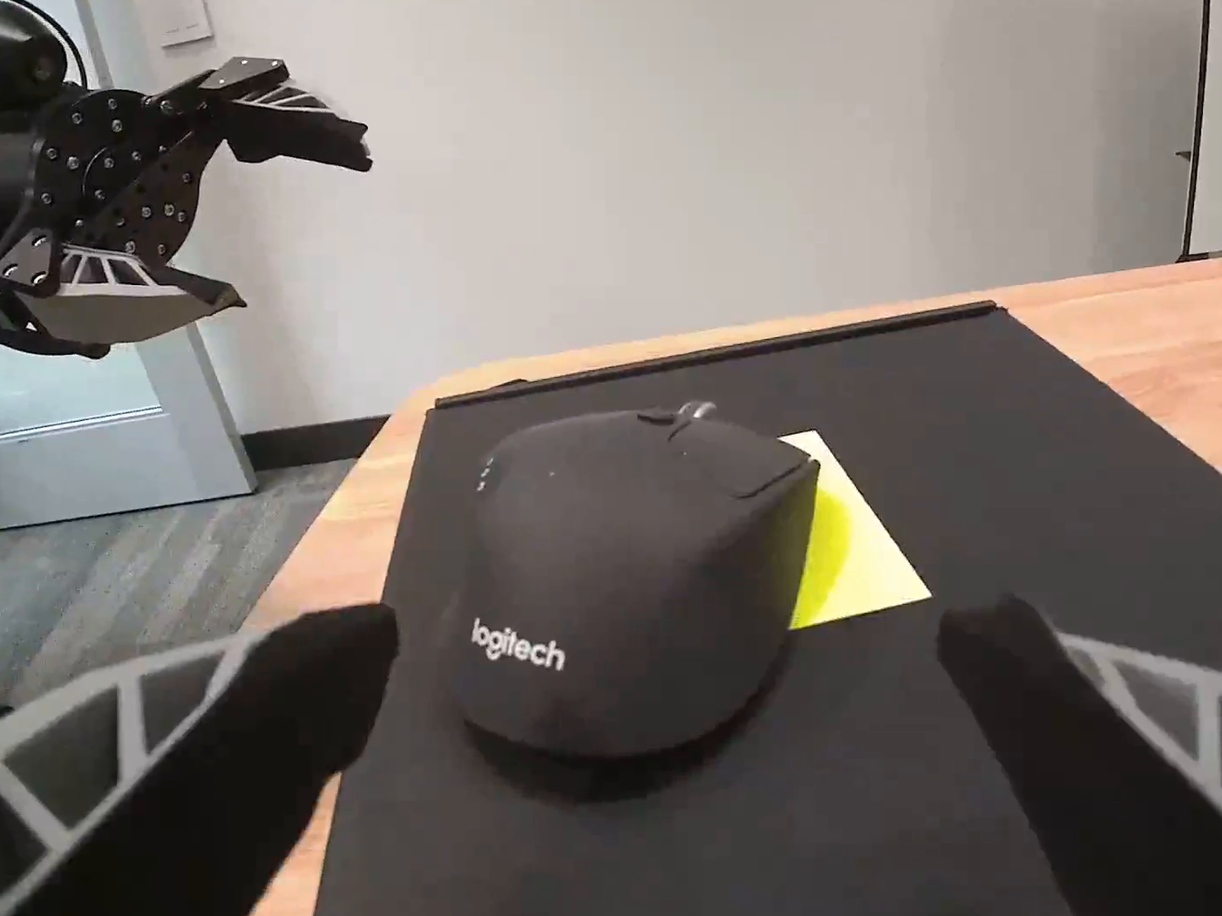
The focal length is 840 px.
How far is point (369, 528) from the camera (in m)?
0.509
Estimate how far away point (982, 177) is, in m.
1.919
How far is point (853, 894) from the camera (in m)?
0.120
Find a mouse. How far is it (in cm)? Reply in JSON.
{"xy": [628, 595], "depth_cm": 14.5}
